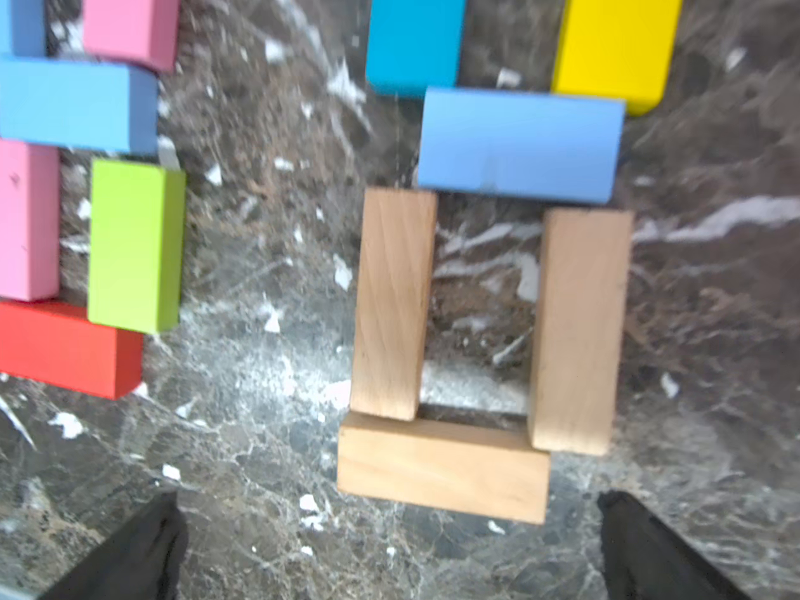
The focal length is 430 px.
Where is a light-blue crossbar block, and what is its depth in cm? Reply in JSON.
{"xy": [502, 143], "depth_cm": 13.6}
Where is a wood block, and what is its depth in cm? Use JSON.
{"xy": [586, 238], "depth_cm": 13.4}
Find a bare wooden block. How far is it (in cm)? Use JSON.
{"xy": [425, 462], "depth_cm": 15.1}
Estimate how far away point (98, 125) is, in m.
0.161
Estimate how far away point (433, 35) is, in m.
0.137
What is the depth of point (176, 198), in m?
0.168
